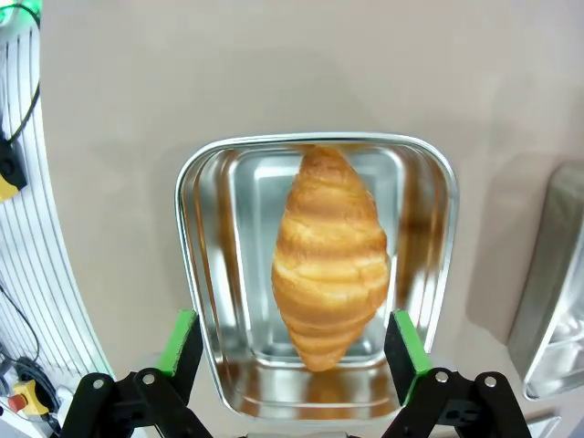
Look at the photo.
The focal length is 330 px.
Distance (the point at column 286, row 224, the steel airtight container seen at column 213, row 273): 0.051 m
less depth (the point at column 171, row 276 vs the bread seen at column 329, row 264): the bread seen at column 329, row 264
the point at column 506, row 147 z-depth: 0.174 m
